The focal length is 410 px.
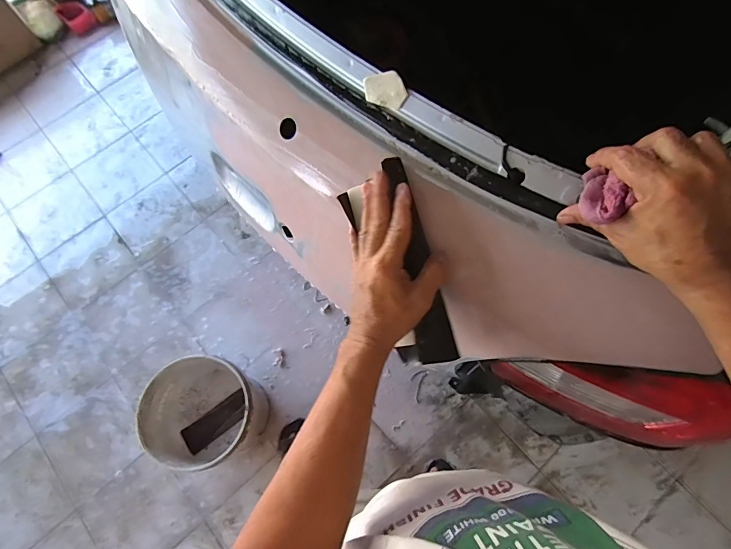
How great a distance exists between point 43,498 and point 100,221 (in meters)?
1.00

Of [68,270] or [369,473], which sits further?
[68,270]

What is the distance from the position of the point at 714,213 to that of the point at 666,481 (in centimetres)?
136.2

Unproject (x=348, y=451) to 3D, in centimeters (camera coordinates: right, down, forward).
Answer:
(-1.6, 16.8, 39.2)

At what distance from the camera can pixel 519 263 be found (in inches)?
17.57

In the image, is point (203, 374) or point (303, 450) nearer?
point (303, 450)

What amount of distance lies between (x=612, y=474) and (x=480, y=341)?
45.76 inches

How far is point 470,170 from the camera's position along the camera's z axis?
44.3 centimetres

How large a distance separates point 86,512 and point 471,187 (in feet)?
5.13

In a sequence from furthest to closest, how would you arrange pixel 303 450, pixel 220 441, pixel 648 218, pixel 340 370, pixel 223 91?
pixel 220 441, pixel 223 91, pixel 340 370, pixel 303 450, pixel 648 218

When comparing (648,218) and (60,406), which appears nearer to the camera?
(648,218)

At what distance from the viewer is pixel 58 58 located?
1.99m

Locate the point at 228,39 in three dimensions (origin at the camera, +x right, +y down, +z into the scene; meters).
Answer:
(-0.180, -0.311, 0.542)

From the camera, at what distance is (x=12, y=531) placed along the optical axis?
52.22 inches

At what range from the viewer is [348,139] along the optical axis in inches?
19.21

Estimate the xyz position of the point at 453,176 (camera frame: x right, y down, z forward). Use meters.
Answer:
(0.097, -0.108, 0.451)

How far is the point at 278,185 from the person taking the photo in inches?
23.11

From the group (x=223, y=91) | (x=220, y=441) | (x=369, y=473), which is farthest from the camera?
(x=369, y=473)

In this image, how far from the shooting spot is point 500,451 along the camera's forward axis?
1.32 meters

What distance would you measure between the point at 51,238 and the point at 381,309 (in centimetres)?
178.2

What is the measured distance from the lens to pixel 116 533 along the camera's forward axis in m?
1.29

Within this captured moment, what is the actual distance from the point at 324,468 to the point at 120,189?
1.73 metres

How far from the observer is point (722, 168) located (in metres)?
0.32
